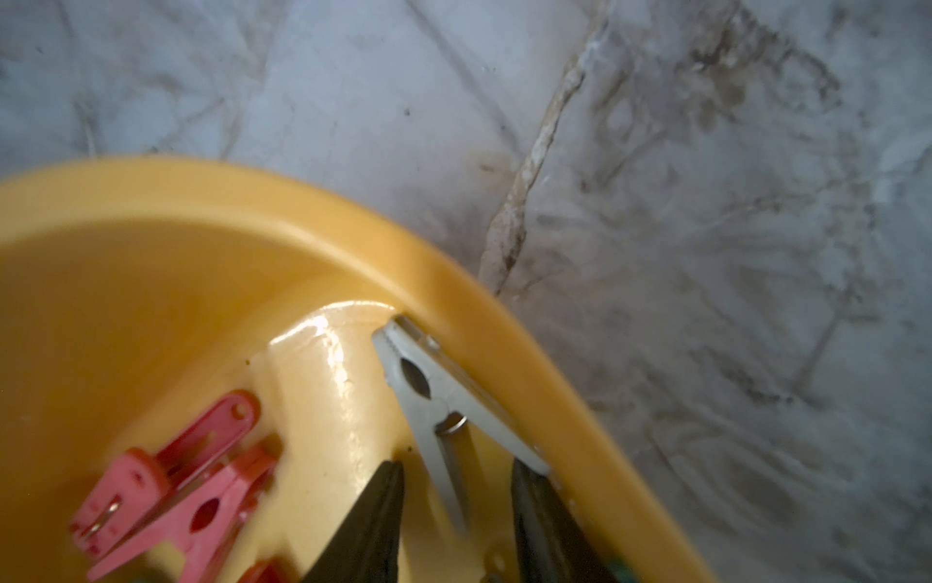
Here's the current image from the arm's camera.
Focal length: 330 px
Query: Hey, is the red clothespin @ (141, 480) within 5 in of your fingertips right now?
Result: Yes
